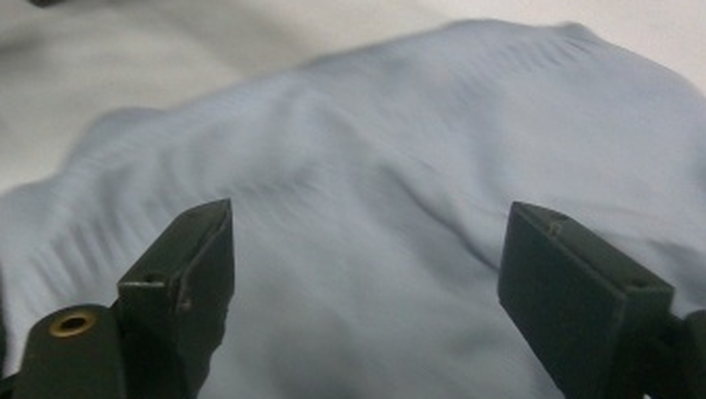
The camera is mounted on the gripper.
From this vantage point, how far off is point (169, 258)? About 7.3 cm from the camera.
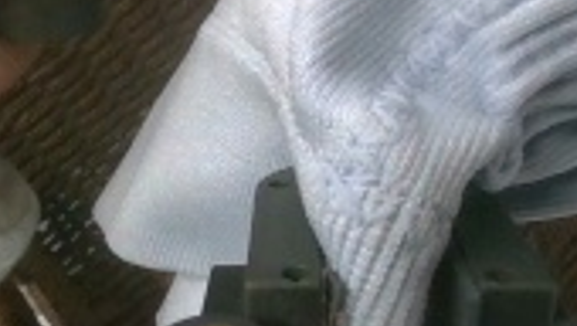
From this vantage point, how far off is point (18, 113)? About 38.8 cm from the camera.
